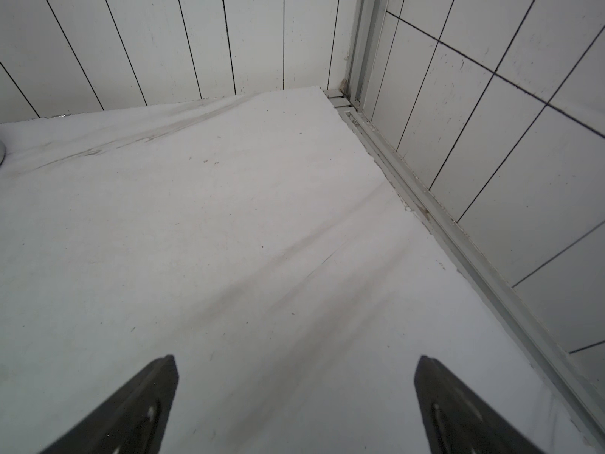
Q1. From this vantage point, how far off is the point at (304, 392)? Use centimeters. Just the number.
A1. 15.8

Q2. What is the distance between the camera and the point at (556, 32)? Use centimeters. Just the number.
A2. 19.9

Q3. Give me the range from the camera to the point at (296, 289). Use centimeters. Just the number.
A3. 20.0

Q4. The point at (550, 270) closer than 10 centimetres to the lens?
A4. No.

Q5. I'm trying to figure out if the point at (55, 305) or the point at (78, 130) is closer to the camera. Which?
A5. point at (55, 305)

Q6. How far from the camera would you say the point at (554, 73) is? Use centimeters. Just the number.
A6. 20.4

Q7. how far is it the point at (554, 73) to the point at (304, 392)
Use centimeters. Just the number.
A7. 29.1

